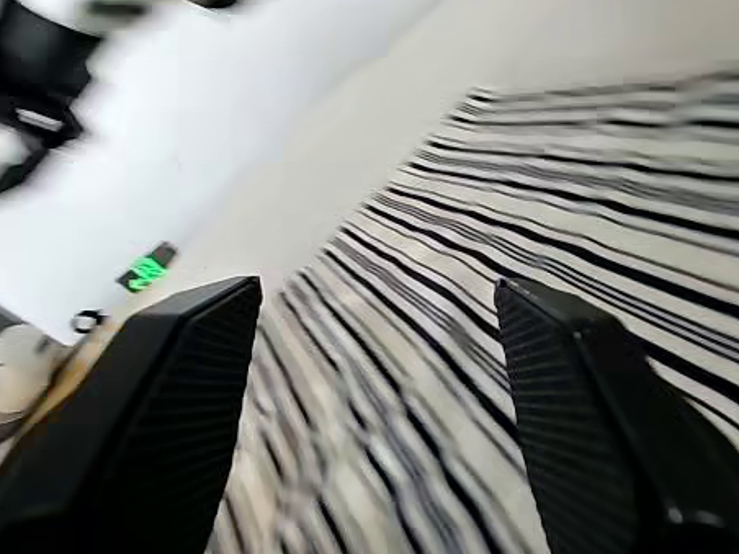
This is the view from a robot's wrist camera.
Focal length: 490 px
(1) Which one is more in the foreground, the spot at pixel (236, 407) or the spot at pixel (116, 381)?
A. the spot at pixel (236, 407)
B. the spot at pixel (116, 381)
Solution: B
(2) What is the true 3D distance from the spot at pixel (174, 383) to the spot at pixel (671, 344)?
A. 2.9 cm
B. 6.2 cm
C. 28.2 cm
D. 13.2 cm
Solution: D
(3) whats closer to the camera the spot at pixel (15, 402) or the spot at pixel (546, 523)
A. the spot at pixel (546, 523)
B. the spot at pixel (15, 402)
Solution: A
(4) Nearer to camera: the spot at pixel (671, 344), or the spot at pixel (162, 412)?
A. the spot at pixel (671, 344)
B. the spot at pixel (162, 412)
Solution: B
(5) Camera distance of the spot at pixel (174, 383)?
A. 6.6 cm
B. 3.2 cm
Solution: A
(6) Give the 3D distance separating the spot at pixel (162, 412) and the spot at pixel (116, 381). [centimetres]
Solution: 0.7 cm.
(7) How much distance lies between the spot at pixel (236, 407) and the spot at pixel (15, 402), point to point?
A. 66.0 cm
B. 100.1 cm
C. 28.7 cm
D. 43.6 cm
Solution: A
